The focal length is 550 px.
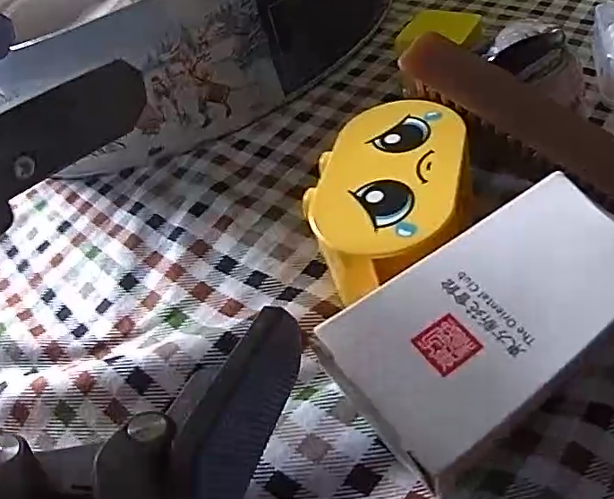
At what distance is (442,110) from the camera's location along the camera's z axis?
0.15 meters

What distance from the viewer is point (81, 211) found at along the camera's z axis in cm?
22.1

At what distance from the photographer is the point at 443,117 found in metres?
0.15

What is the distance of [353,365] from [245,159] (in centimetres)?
12.4

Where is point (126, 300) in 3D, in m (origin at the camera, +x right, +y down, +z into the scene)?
(-0.062, 0.018, 0.180)

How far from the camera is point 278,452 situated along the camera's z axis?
0.423 feet

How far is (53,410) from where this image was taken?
15.1 cm

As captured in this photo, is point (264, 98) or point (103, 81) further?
point (264, 98)

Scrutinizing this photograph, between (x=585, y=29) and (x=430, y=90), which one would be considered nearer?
(x=430, y=90)

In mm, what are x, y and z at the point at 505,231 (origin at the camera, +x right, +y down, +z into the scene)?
(45, -4, 120)

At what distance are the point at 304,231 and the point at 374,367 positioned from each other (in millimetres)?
80

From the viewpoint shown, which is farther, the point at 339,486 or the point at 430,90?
the point at 430,90

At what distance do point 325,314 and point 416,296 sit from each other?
0.143 feet

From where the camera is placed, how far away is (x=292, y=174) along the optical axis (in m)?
0.20

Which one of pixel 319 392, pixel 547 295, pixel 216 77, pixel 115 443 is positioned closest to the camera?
pixel 115 443

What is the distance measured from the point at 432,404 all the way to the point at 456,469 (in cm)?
1.4

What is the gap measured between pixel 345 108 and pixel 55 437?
0.543 ft

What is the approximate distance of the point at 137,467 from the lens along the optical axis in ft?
0.25

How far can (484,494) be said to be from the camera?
0.11 meters

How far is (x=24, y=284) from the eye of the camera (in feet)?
0.66

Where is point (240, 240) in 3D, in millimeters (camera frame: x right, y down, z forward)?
(-23, -3, 185)

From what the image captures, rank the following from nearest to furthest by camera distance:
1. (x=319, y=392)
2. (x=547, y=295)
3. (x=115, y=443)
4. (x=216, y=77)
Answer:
(x=115, y=443)
(x=547, y=295)
(x=319, y=392)
(x=216, y=77)

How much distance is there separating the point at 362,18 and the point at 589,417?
0.20 m
